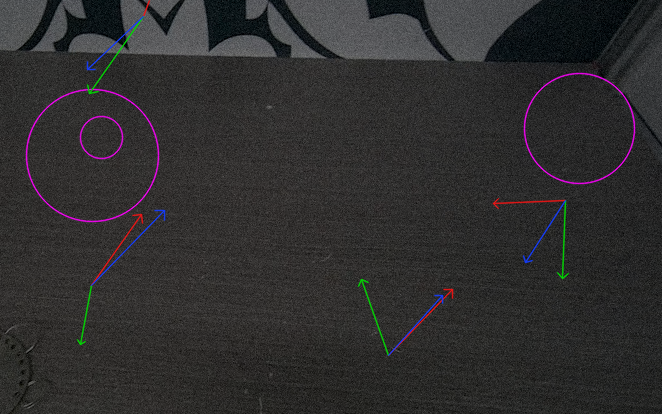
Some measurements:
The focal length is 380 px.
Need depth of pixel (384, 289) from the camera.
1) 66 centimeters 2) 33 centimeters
2) 33 centimeters
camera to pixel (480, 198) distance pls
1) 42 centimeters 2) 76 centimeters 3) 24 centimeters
1) 42 centimeters
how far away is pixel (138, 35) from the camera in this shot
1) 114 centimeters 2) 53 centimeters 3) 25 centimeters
2) 53 centimeters
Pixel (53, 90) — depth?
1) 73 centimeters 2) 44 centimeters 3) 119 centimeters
2) 44 centimeters
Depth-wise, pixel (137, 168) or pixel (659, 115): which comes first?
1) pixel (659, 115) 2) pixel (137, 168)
2) pixel (137, 168)
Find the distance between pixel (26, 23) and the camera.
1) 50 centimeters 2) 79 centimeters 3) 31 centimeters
1) 50 centimeters
